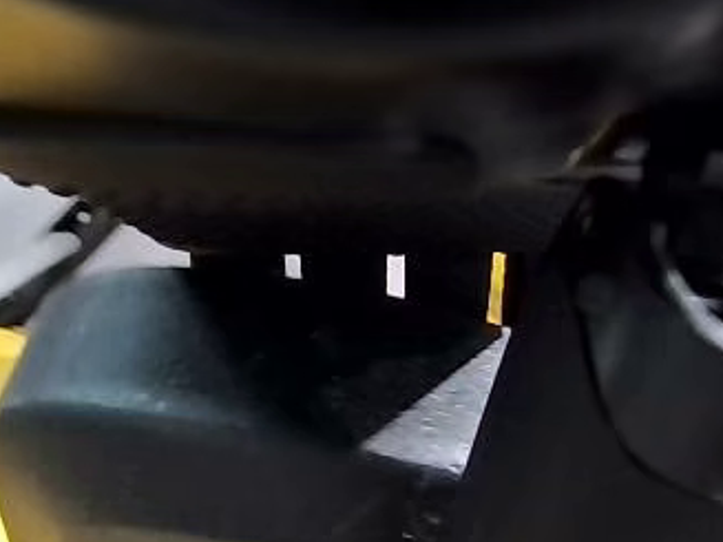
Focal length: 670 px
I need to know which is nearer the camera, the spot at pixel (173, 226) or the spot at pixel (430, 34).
the spot at pixel (430, 34)
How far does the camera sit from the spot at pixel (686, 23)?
2.0 inches
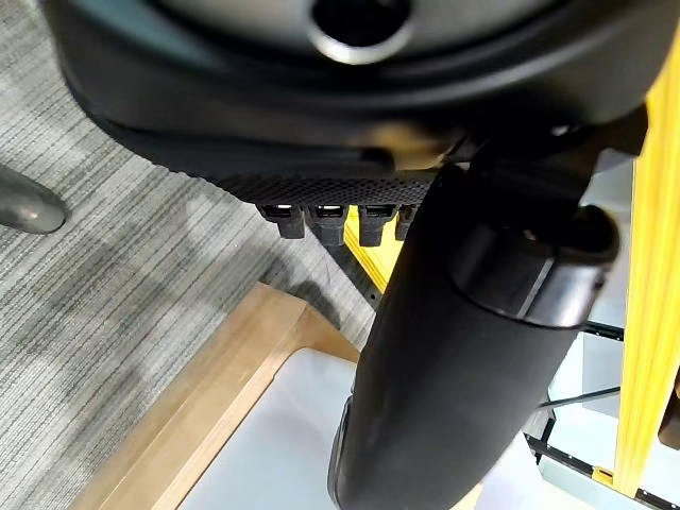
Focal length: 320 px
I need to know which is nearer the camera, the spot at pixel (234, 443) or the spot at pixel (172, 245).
the spot at pixel (234, 443)
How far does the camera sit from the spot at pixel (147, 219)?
19.7 inches
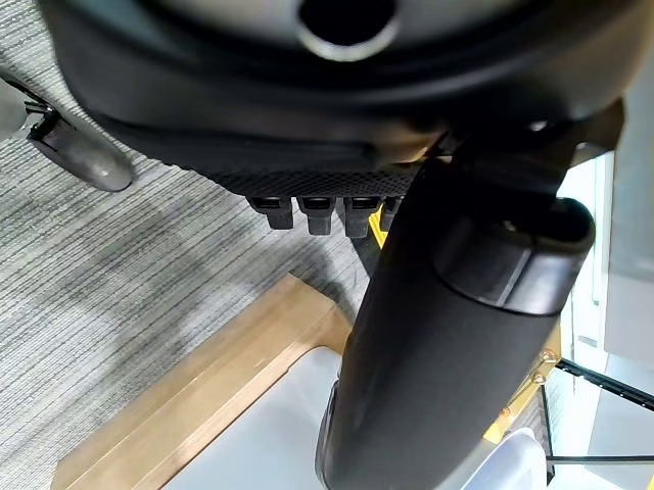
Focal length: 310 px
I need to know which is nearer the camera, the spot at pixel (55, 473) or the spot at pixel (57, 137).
the spot at pixel (57, 137)
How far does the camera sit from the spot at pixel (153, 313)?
20.5 inches
